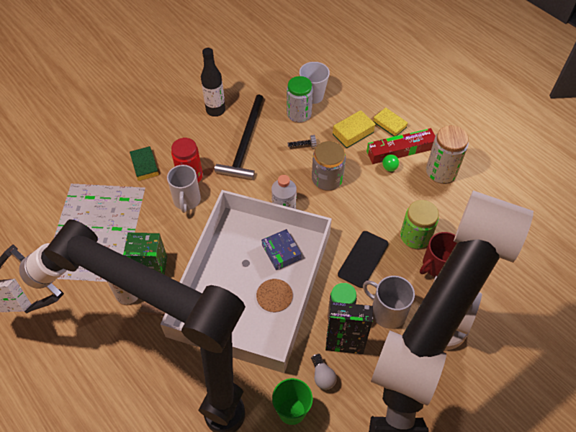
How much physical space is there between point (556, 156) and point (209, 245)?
1030 millimetres

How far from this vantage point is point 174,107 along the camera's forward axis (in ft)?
6.292

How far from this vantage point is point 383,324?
151.2cm

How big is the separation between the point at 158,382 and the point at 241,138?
735mm

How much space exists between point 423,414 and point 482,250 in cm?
50.5

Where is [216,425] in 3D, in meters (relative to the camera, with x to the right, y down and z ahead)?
(-0.155, 0.455, 1.361)

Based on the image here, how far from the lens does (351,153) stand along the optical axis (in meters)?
1.820

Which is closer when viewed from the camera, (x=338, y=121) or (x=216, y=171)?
(x=216, y=171)

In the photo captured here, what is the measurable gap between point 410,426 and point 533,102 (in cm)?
119.7

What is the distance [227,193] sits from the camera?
165.1 centimetres

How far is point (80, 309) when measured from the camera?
1.549 m

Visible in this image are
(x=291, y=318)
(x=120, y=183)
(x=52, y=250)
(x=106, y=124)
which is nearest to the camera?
(x=52, y=250)

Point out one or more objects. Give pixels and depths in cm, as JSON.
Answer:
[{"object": "box", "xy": [146, 250], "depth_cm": 150.5}, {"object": "ball", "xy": [390, 163], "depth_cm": 174.9}]

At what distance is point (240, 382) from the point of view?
144.9 centimetres

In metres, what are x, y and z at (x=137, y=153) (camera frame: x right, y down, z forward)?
(-0.430, -0.179, 1.788)

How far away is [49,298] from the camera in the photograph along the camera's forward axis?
130.5 centimetres

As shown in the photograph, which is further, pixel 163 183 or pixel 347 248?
pixel 163 183

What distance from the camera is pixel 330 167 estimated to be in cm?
166.2
